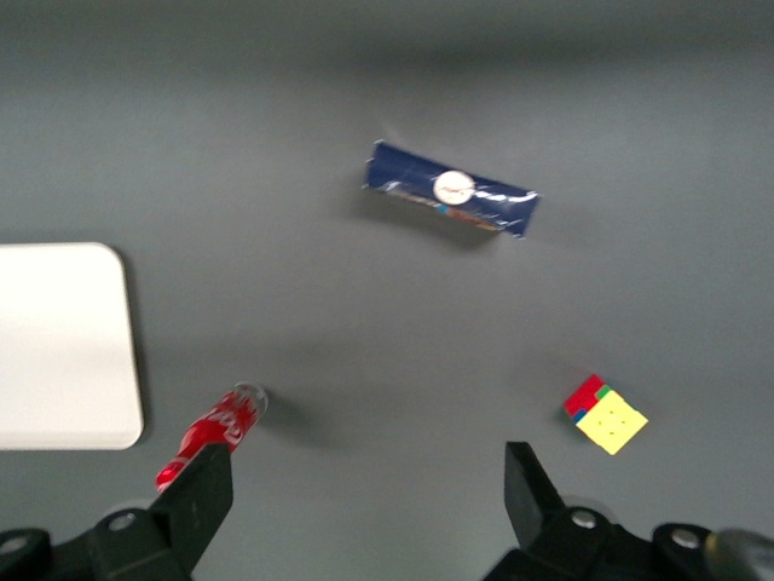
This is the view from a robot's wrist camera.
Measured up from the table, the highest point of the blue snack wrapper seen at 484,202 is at 5.0 inches.
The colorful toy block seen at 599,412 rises 2.1 inches from the table.
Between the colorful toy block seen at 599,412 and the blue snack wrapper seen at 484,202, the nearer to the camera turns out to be the blue snack wrapper.
